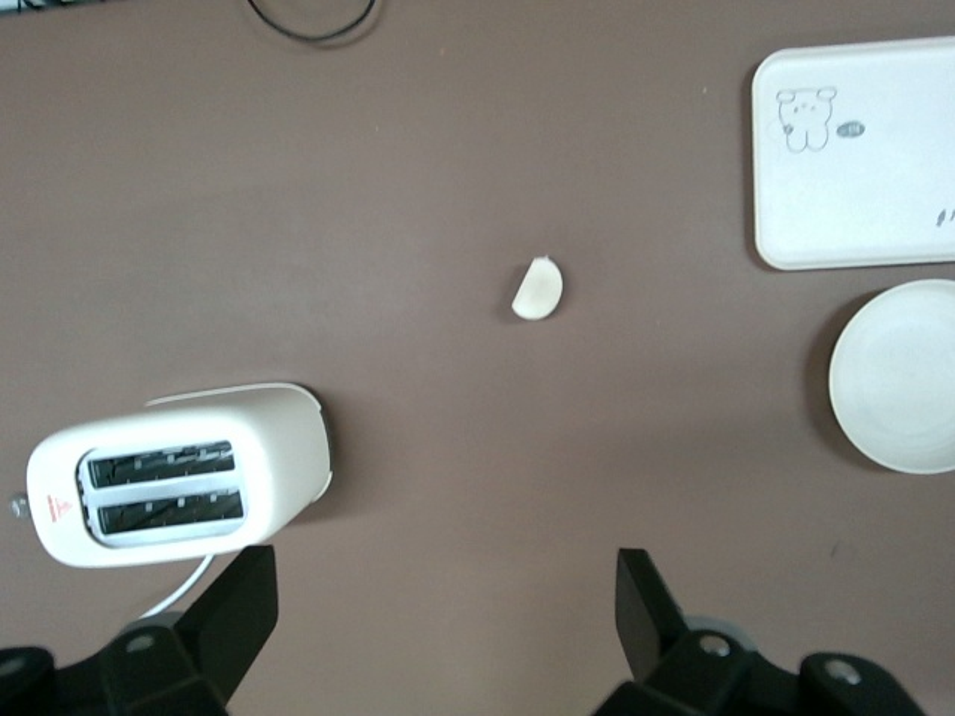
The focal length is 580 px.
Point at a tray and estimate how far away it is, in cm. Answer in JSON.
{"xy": [858, 158], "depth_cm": 58.4}
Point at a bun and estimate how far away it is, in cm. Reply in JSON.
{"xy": [539, 290], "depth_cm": 58.7}
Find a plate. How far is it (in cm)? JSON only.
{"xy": [900, 376], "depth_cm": 60.5}
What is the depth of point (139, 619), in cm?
66.7
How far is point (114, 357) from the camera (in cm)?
64.7
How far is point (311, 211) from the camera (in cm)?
62.4
